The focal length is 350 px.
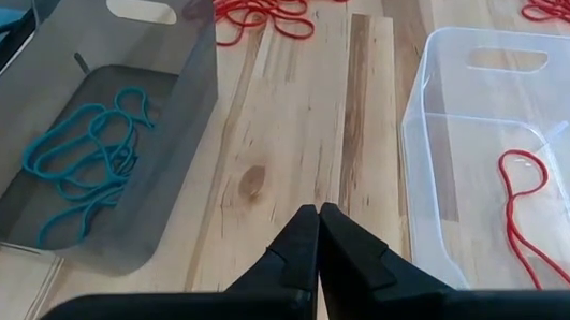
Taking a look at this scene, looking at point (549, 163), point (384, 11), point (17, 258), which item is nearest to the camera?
point (17, 258)

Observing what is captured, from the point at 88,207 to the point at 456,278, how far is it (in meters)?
0.25

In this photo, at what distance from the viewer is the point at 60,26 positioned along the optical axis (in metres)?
0.27

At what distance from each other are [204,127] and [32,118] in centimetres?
13.4

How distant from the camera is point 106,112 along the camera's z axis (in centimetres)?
28.6

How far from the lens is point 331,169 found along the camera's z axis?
0.27 meters

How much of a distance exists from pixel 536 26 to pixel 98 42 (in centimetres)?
44.0

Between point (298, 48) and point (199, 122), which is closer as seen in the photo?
point (199, 122)

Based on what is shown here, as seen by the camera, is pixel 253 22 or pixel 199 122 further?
pixel 253 22

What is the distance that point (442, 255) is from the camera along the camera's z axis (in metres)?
0.23

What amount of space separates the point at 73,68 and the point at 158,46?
0.250ft

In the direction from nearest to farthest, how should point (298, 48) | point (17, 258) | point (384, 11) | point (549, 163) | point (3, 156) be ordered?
point (17, 258) < point (3, 156) < point (549, 163) < point (298, 48) < point (384, 11)

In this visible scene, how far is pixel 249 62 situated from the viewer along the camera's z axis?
32.9cm

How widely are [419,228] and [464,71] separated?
0.577ft

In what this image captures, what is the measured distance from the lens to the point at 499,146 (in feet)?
0.93

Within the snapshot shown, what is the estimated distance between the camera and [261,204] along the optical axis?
25.2 cm

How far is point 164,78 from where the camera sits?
31.2 cm

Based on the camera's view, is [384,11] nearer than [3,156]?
No

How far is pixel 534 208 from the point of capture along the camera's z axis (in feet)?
0.84

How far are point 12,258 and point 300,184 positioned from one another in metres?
0.20

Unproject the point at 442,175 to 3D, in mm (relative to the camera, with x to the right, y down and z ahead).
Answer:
(122, 12, 269)

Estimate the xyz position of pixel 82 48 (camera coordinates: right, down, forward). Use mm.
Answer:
(-173, -95, 296)

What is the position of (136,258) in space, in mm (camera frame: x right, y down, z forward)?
(-91, 60, 213)
